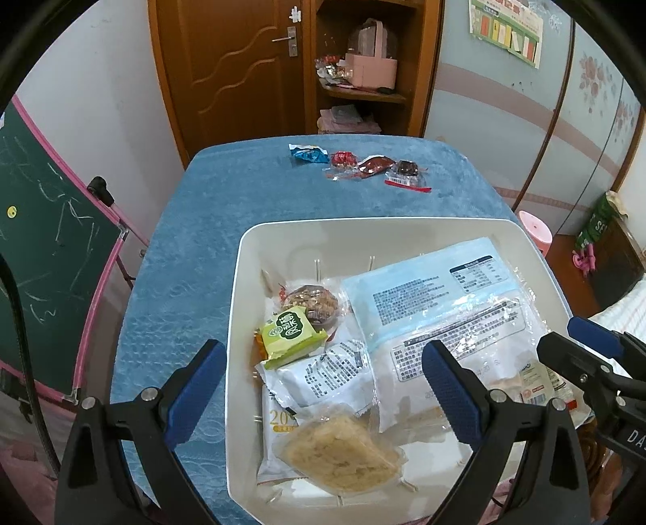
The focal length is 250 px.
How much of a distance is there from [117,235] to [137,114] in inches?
32.68

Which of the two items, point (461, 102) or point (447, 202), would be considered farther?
point (461, 102)

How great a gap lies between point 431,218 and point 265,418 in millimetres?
229

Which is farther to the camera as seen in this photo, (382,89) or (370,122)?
(370,122)

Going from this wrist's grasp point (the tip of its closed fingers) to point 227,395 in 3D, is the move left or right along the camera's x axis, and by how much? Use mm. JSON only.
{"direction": "left", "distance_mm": 56}

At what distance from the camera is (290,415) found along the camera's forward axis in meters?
0.162

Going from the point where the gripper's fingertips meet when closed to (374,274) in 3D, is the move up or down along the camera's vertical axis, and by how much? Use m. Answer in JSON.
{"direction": "up", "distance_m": 0.034}

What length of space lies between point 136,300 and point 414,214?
0.420 m

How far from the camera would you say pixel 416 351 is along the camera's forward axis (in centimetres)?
15.2

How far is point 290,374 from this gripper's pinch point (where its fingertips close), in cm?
5.6

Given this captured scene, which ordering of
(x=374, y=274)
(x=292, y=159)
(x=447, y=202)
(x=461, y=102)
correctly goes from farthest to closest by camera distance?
(x=461, y=102), (x=292, y=159), (x=447, y=202), (x=374, y=274)

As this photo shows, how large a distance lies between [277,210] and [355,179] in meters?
0.151

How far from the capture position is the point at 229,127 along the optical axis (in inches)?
49.29

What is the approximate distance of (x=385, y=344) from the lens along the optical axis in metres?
0.162

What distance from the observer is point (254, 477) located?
13.0cm

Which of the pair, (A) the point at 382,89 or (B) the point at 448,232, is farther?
(A) the point at 382,89

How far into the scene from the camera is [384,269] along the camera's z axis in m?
0.203

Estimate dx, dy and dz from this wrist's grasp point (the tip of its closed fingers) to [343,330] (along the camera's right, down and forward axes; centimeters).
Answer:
(1.8, 0.9, 5.8)

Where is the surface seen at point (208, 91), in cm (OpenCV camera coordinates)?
(-64.3, -104.5, 103.3)

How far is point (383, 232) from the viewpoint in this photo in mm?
229

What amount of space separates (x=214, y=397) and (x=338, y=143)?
521mm

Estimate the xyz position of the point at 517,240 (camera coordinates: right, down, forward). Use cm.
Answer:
(23.5, -4.0, 22.6)

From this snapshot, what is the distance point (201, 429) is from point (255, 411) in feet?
0.250

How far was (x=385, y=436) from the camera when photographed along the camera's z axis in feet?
0.467

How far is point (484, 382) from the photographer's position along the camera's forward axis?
13.0 cm

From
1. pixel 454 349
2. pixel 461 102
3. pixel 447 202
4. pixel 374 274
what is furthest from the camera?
pixel 461 102

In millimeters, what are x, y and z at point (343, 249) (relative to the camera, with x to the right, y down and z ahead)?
(22, -24, 244)
